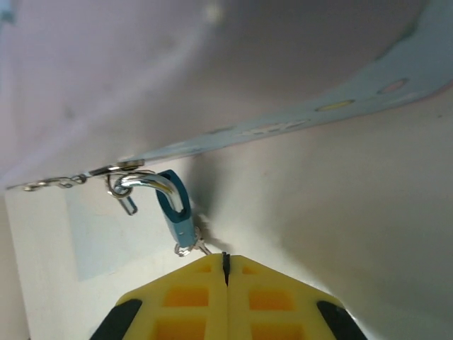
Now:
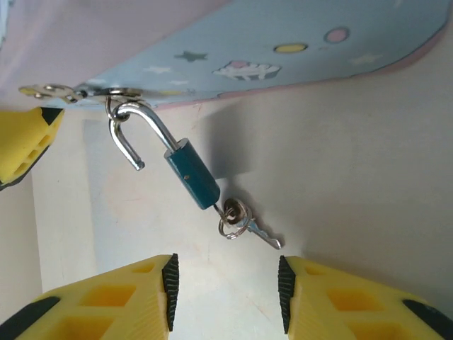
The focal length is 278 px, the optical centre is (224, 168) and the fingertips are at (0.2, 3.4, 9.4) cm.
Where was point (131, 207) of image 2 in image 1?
[99, 221]
